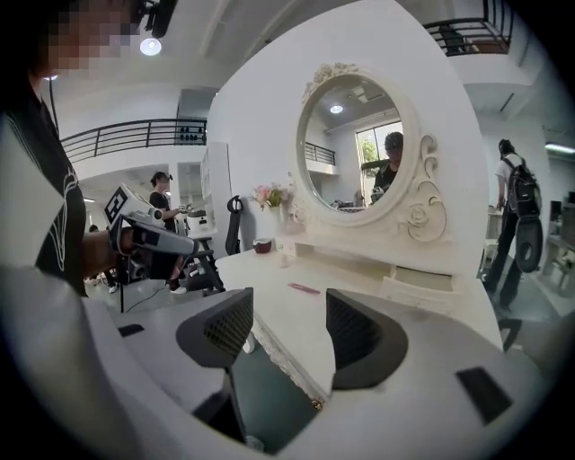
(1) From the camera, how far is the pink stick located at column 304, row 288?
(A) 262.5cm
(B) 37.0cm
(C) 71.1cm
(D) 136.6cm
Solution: (B) 37.0cm
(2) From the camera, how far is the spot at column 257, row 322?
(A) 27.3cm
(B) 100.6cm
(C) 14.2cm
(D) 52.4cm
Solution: (A) 27.3cm
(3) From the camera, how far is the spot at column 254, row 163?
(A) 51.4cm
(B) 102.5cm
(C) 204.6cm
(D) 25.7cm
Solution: (B) 102.5cm
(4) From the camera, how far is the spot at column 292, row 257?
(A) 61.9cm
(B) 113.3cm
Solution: (A) 61.9cm
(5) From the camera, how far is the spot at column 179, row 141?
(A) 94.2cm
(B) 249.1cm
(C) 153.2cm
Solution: (B) 249.1cm
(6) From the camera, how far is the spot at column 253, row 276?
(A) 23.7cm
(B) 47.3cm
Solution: (B) 47.3cm
